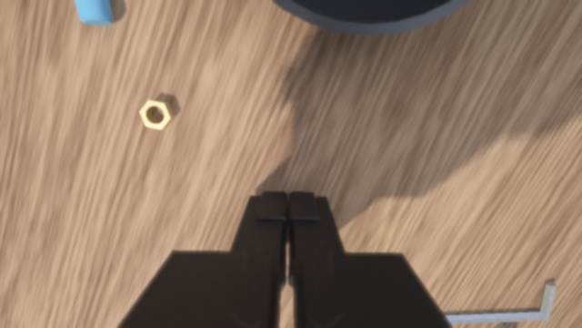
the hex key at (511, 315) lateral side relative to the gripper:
right
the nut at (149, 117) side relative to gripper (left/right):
left
